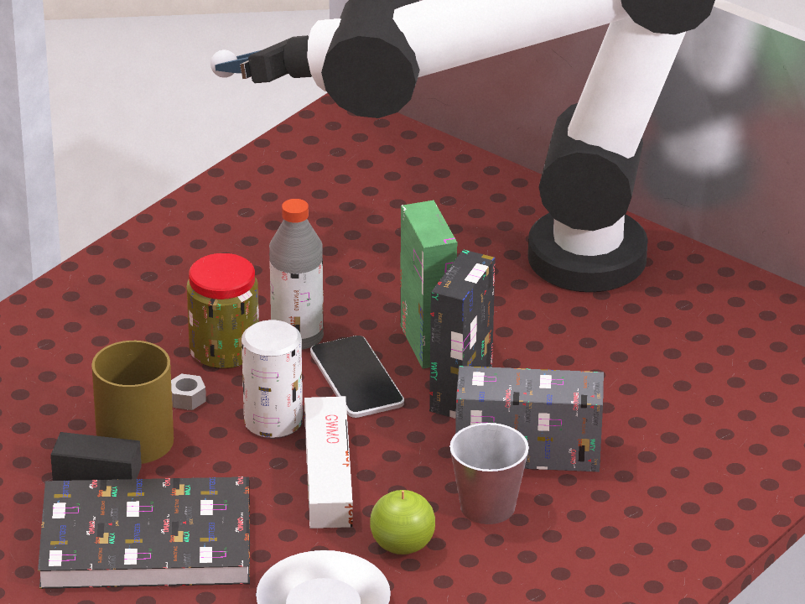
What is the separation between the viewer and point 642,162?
12.865ft

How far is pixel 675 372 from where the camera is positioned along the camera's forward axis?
3.703m

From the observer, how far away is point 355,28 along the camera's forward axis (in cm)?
366.5

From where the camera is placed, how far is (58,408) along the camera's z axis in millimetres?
3641

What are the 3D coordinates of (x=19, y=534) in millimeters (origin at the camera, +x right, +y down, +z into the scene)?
(-412, 251, 3459)

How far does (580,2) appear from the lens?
11.890 ft

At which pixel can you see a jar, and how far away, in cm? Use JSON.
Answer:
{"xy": [220, 308], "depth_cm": 364.8}

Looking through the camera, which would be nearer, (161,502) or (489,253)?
(161,502)

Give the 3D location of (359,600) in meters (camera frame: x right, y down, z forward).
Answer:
(-0.045, 0.313, 3.367)

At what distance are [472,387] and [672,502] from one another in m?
0.252

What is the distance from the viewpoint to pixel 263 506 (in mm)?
3501

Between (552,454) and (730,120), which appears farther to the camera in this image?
(730,120)

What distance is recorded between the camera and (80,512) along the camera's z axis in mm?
3450

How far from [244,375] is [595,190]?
1.617 ft

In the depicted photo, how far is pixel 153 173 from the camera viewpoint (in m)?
5.458

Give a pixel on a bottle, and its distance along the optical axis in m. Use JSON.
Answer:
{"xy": [297, 273], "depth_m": 3.674}

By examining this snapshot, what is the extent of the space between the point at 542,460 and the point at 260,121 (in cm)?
214.4

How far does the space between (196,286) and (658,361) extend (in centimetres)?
54.3
